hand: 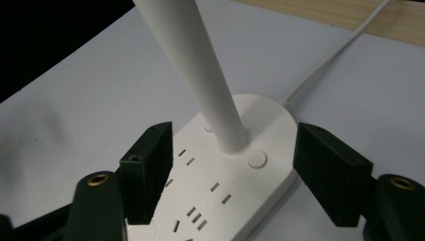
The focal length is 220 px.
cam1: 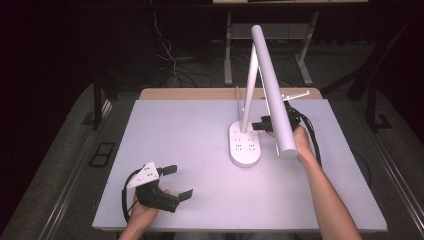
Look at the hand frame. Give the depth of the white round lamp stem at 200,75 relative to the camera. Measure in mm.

109 millimeters.

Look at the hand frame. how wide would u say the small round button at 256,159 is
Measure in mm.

13 millimeters.

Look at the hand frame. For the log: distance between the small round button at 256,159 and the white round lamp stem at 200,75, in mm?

85 millimeters.

